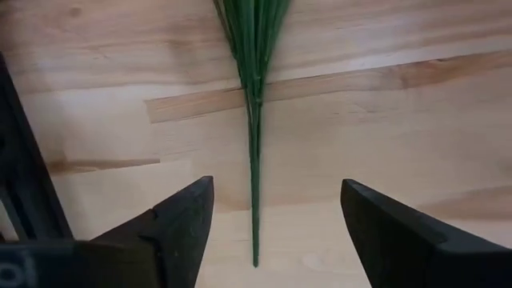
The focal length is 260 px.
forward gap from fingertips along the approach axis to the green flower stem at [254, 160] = 68 mm
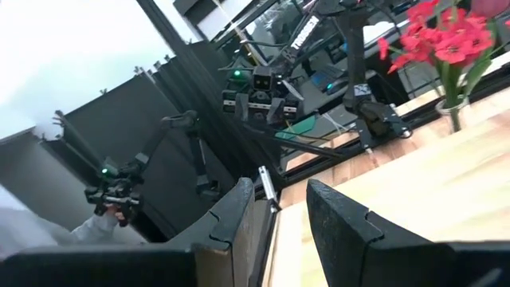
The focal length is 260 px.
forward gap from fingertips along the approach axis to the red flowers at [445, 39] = 273 mm
